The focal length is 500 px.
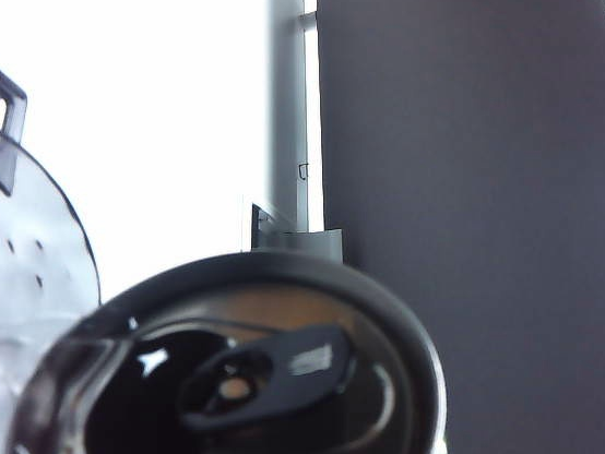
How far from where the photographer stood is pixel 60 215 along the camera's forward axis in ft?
0.388

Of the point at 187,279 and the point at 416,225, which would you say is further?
the point at 416,225

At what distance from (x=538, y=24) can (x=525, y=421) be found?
1.282ft

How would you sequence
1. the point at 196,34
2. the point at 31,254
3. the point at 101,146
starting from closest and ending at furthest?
the point at 31,254
the point at 101,146
the point at 196,34

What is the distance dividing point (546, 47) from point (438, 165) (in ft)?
0.530

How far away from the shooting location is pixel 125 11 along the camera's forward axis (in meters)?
0.314

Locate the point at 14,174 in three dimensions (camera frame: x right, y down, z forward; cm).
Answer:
(-6.2, -1.1, 11.1)

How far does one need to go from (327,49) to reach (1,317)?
541mm

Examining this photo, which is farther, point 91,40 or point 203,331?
point 91,40

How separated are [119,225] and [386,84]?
37.4 cm

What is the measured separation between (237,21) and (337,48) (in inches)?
6.50

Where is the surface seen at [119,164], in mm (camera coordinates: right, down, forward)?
(-103, -35, 286)

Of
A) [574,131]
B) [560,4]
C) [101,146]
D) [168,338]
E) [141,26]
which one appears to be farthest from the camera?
[560,4]

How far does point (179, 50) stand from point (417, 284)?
290 mm

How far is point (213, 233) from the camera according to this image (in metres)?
0.370

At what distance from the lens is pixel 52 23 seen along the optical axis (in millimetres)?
257

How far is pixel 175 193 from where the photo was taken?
33.2 centimetres

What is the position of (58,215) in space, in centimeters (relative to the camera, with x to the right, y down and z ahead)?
(-5.7, -0.3, 11.8)

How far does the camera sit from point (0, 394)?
0.387 feet

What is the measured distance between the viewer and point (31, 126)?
0.234m

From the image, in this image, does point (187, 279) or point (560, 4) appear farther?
point (560, 4)

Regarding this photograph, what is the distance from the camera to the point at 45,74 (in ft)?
0.809

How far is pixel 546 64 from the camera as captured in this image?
1.625 ft
